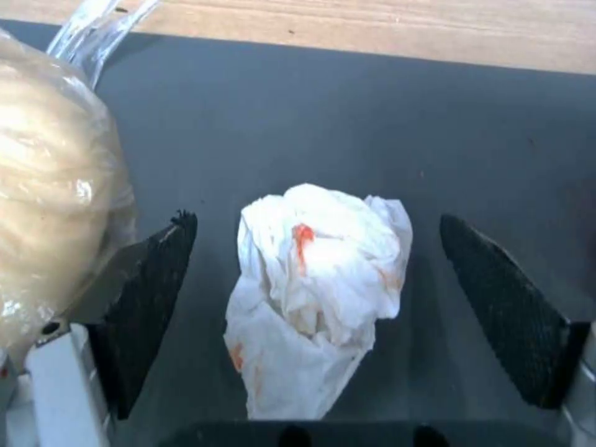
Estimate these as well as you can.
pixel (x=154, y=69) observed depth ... 169 millimetres
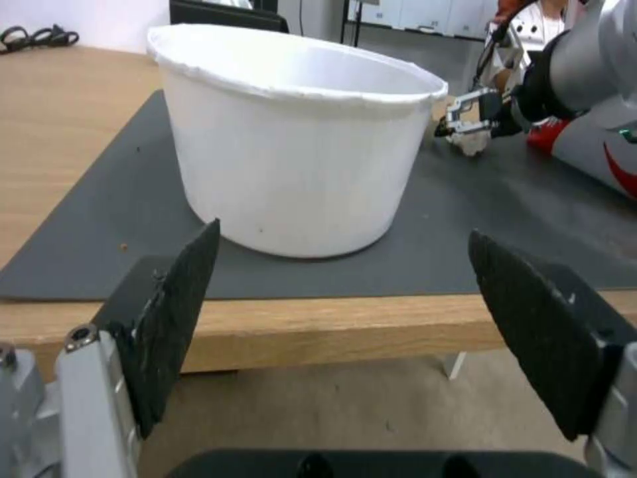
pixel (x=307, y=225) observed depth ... 213 millimetres
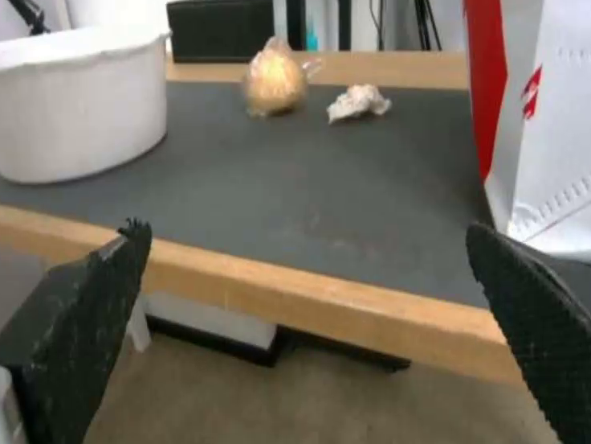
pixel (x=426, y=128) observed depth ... 460 millimetres
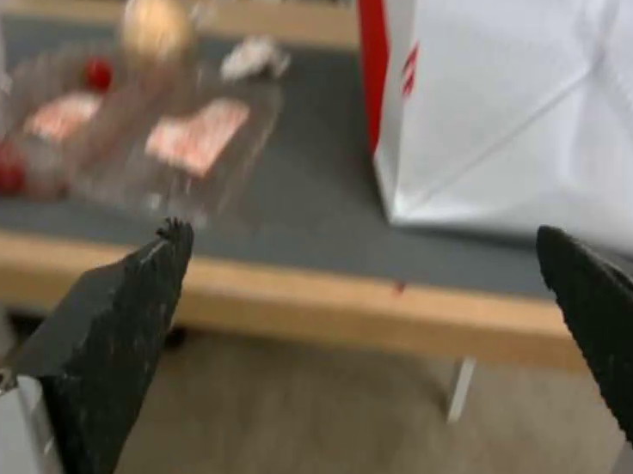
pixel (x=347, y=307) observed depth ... 244 millimetres
